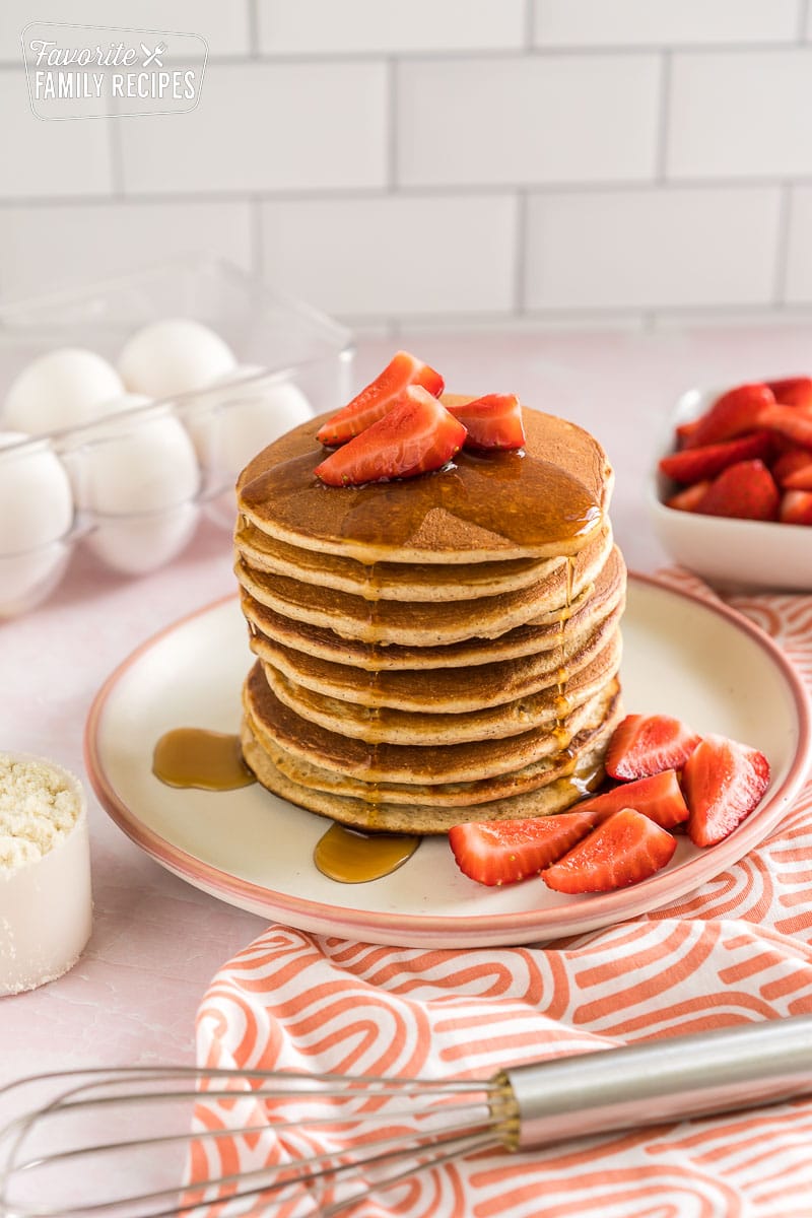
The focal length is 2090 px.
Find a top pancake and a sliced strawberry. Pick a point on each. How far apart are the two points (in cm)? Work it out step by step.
Top pancake: pixel (437, 501), depth ≈ 60.1 cm
Sliced strawberry: pixel (397, 444), depth ≈ 60.6 cm
Difference in the image plane ≈ 2.1 cm
Depth difference = 60.6 - 60.1 = 0.5 cm
Distance = sqrt(difference in the image plane^2 + depth difference^2) = sqrt(2.1^2 + 0.5^2) = 2.2 cm
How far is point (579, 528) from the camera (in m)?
0.592
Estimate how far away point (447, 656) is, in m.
0.603
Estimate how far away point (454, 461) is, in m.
0.621
